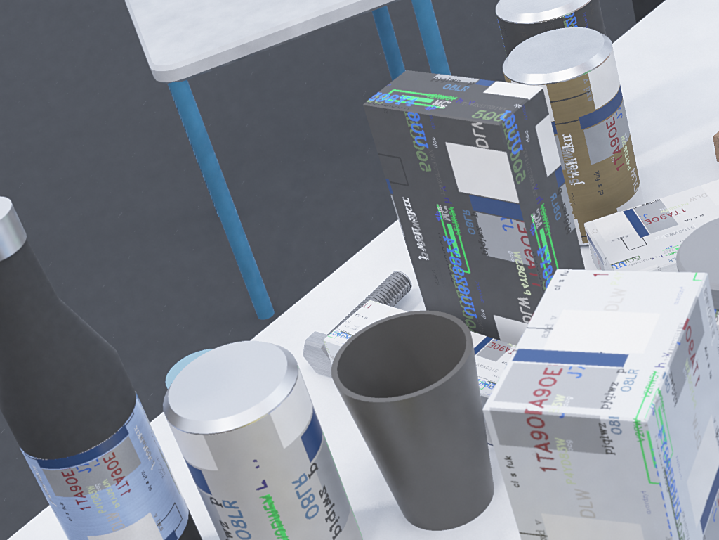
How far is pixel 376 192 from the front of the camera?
2.586m

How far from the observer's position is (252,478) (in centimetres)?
66.7

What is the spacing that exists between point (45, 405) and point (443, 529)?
8.26 inches

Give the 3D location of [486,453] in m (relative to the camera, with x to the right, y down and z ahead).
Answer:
(0.064, 0.092, 0.729)

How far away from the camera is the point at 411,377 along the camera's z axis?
74.8 cm

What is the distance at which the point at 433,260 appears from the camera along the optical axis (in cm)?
80.2

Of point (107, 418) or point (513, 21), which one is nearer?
point (107, 418)

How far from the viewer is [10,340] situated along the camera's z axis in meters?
0.656

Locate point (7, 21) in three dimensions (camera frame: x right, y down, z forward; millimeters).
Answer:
(-944, -665, 3913)

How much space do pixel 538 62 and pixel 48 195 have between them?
7.249ft

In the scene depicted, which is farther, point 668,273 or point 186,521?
point 186,521

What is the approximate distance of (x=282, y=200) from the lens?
2.656m

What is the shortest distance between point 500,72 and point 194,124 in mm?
880

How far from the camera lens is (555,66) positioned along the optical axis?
0.851m

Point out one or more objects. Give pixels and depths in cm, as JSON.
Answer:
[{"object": "can", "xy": [583, 118], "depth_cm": 85.6}, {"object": "box", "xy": [476, 195], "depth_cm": 74.6}]

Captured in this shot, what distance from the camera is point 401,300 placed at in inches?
36.08
